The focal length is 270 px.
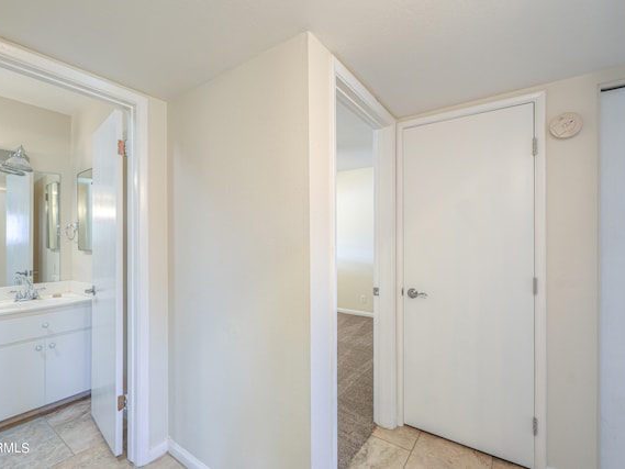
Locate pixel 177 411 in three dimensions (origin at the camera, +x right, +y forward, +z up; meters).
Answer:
(-0.84, 1.65, -1.09)

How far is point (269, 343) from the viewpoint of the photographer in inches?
49.2

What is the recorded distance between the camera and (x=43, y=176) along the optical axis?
7.79 ft

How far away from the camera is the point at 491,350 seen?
1.73 metres

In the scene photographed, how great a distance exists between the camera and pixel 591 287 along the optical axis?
150 centimetres

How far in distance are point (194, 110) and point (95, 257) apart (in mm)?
1293

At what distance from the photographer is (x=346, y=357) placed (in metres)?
3.08

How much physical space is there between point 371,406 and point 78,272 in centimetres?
283

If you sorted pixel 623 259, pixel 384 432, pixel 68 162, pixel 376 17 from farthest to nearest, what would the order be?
1. pixel 68 162
2. pixel 384 432
3. pixel 623 259
4. pixel 376 17

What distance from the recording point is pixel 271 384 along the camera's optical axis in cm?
124

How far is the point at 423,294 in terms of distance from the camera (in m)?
1.93

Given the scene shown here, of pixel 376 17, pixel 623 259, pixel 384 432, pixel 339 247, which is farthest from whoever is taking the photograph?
pixel 339 247

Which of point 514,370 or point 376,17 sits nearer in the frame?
point 376,17

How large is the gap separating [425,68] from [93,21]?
58.5 inches

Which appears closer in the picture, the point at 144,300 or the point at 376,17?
the point at 376,17

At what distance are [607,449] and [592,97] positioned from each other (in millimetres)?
1838

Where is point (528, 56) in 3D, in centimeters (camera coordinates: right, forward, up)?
(102, 134, 84)

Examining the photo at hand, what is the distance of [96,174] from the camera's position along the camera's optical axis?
1.91 m

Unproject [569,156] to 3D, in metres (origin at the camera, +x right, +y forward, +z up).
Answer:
(1.40, 1.55, 0.43)

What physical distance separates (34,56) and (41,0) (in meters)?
0.40

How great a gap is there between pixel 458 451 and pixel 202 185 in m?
2.27

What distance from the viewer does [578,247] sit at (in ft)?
5.02

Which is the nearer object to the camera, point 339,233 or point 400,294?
point 400,294
